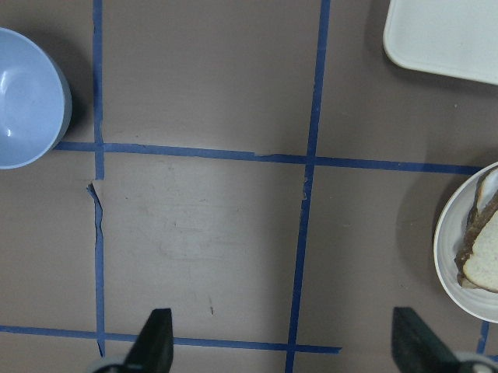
If this photo were cut into a left photo and a right photo, which one, right or left, would the bread at column 476, row 260 mostly fit into?
Right.
If the hand sits mid-frame, which side of it, left or right, has more room to spare because of the bread at column 476, row 260?
Left.
From the viewpoint of someone looking back toward the camera, is the plate at column 479, row 302 on their right or left?
Left.
